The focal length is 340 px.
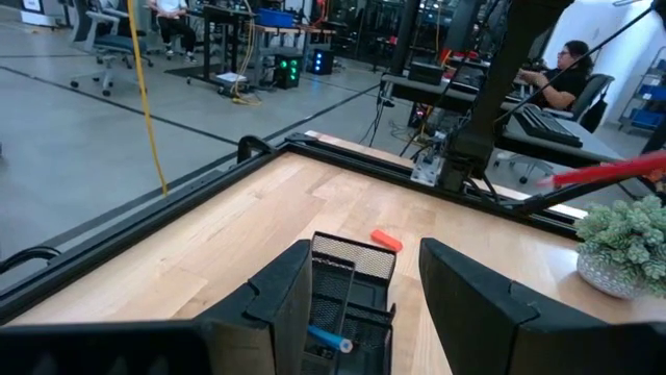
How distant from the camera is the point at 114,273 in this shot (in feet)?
1.183

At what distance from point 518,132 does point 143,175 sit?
6.959 feet

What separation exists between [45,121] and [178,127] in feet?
3.097

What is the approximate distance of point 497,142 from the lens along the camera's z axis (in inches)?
42.82

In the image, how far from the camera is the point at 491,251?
0.544 meters

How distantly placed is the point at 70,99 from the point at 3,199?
177.9 centimetres

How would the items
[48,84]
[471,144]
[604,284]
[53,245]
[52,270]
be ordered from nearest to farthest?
[52,270]
[604,284]
[471,144]
[53,245]
[48,84]

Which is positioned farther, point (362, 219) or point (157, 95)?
point (157, 95)

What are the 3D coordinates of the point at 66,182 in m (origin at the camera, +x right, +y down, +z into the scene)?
(-1.562, -0.046, 1.929)

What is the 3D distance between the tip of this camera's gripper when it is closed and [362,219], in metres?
0.453

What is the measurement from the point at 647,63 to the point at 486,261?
17.805 ft

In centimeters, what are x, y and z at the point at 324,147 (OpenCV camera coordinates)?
(-2.7, -10.1, 78.9)

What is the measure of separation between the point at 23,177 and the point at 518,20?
250.1 centimetres

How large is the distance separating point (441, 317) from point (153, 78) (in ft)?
15.893

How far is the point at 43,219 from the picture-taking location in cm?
163.7

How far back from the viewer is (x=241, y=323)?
0.187 feet

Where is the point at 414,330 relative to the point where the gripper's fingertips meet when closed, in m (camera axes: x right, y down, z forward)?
(0.077, 0.135, 0.260)

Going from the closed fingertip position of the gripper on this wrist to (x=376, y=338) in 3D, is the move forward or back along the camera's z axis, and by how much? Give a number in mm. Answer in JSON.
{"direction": "forward", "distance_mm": 221}

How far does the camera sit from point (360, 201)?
614mm

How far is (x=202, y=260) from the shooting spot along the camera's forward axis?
0.404 meters

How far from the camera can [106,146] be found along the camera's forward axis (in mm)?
2413

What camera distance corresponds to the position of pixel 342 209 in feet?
1.890

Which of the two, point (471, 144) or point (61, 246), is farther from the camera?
point (61, 246)

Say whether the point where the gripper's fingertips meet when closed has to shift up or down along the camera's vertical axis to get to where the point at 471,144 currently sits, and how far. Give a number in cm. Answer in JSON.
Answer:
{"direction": "up", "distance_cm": 10.7}

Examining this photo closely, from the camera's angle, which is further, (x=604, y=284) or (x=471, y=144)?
(x=471, y=144)

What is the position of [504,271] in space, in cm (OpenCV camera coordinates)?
(25.3, 12.1, 50.3)

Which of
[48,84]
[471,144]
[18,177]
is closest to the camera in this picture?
[471,144]
